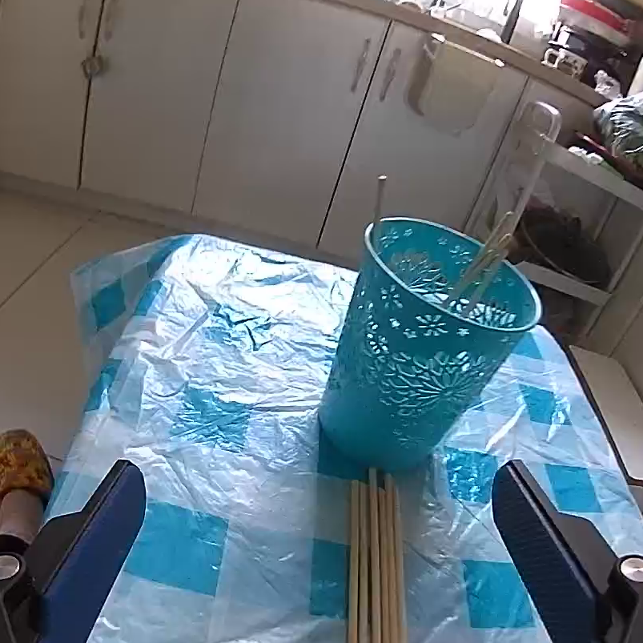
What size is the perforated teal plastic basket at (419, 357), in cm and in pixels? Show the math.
Physical span ≈ 19.0 cm
Edge pixels: (402, 469), (462, 235)
Span in pixels = √((462 − 402)² + (469 − 235)²) = 242 px
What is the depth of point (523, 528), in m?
0.096
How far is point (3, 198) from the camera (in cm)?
128.7
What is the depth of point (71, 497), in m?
0.267
